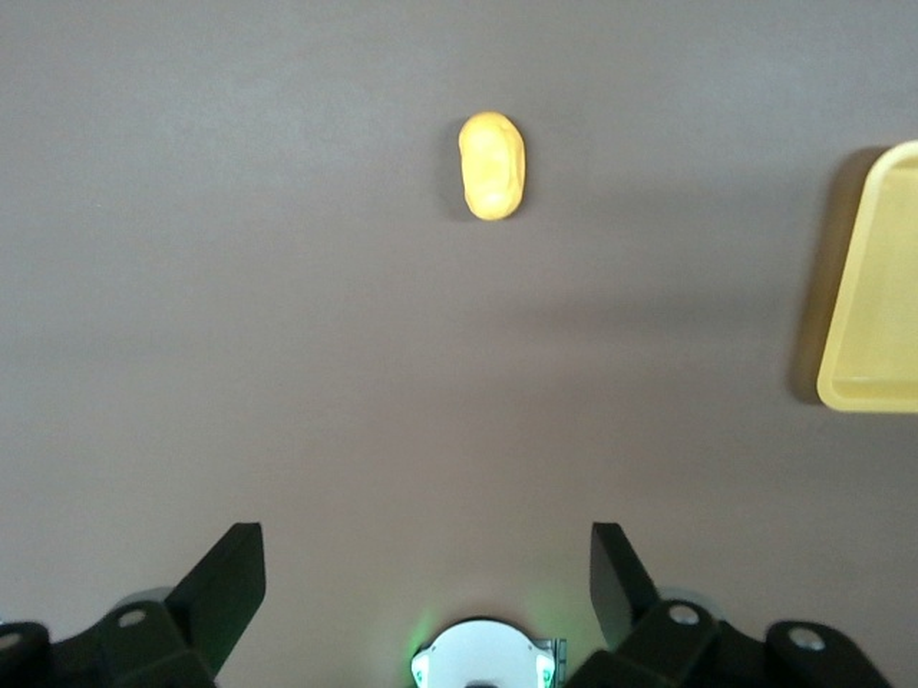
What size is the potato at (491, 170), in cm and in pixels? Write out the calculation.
Actual size ~ 8.8 cm
Edge pixels: (491, 112), (491, 220)
Size in pixels = 220 - 112 = 108 px
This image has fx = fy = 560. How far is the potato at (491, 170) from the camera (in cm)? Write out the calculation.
Distance = focal length * actual size / size in pixels = 560 * 8.8 / 108 = 45.6 cm
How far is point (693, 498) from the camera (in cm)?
63.1
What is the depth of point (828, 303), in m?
0.552
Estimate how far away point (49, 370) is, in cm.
61.7
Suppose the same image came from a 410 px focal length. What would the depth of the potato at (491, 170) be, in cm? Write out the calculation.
Distance = focal length * actual size / size in pixels = 410 * 8.8 / 108 = 33.4 cm
